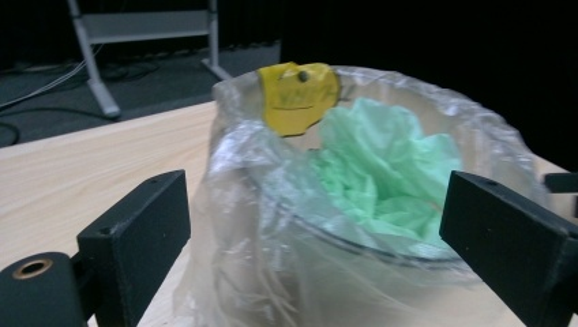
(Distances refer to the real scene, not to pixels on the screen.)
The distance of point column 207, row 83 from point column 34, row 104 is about 0.93 metres.
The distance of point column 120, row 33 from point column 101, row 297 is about 2.03 metres.
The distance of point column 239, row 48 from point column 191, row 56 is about 0.45 metres.
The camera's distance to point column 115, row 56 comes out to 2.03 metres.
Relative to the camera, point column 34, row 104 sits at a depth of 1.50 metres.
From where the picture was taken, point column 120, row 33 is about 1.69 metres away.
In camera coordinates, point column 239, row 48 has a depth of 2.56 metres.
